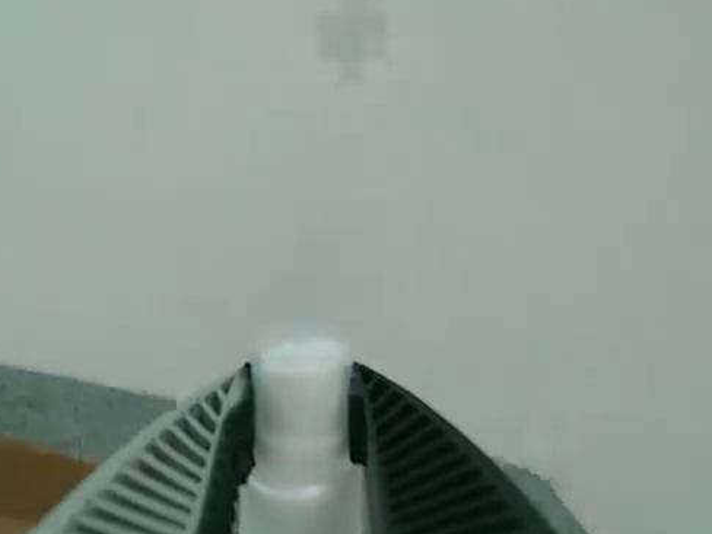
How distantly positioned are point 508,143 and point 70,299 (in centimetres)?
41.0

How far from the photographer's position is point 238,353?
0.622 m

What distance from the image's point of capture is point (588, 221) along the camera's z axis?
2.218 ft

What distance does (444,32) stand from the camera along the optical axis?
0.542 metres

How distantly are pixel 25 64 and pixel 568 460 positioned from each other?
0.719 meters

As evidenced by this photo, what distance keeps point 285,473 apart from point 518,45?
0.513 meters

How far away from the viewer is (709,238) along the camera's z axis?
71.7cm

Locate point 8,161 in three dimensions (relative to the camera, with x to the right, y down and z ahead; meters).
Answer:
(-0.253, -0.077, 0.475)

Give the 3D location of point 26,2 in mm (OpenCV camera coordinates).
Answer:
(-216, -174, 431)

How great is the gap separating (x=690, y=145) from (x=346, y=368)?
635mm

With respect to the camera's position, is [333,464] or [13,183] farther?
[13,183]

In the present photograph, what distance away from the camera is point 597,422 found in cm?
81.3

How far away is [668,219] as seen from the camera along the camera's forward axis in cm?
68.9

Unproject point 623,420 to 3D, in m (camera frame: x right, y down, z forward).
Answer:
(0.321, 0.185, 0.800)

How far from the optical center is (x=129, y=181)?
0.518m

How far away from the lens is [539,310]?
2.361 feet

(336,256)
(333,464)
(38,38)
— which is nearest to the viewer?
(333,464)

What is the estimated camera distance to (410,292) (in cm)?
65.9

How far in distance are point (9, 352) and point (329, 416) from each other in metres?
0.473

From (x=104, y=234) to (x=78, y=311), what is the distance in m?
0.072

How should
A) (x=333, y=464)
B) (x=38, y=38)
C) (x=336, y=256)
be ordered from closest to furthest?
1. (x=333, y=464)
2. (x=38, y=38)
3. (x=336, y=256)

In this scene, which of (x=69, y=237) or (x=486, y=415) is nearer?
(x=69, y=237)

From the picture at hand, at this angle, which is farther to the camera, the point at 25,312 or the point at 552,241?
the point at 552,241
